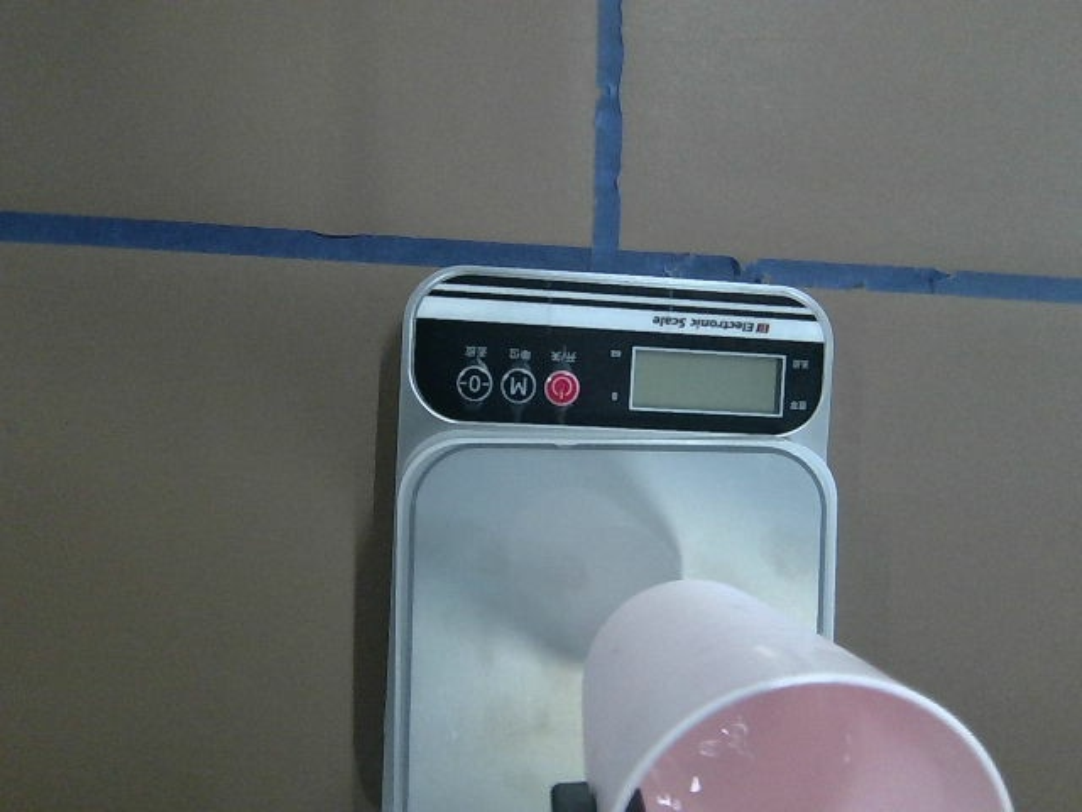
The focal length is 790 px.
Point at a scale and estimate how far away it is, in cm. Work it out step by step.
Position in the image: (614, 435)
Edge pixels: (395, 537), (834, 555)
Span in pixels = √((834 − 395)² + (555 − 537)²) = 439 px
Actual span ≈ 14.3 cm
Distance = focal length × actual span / span in pixels = 790 × 14.3 / 439 = 25.7 cm
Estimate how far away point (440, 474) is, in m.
0.246
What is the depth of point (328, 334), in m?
0.272
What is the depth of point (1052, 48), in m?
0.302
